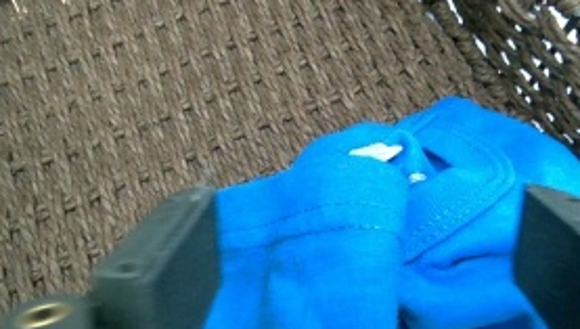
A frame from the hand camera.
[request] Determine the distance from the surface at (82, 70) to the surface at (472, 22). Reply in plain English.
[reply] The surface at (82, 70) and the surface at (472, 22) are 192 mm apart.
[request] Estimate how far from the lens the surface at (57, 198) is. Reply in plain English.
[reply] The surface at (57, 198) sits 205 mm from the camera.
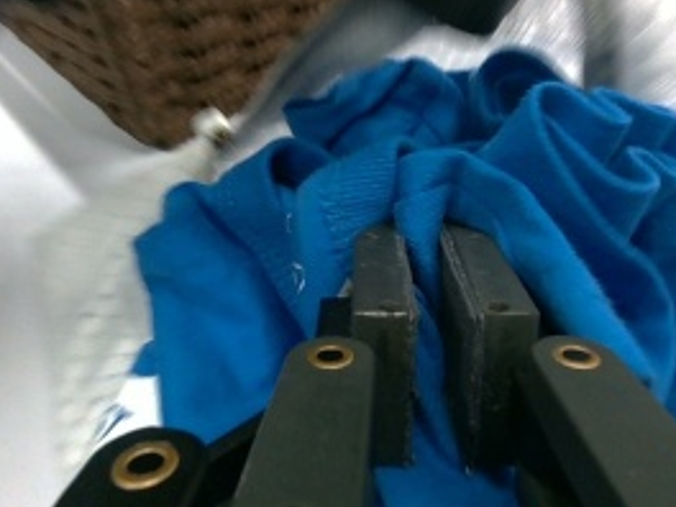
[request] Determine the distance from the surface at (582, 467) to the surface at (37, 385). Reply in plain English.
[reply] The surface at (582, 467) and the surface at (37, 385) are 157 mm apart.
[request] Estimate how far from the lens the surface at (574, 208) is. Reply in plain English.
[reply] The surface at (574, 208) sits 102 mm from the camera.
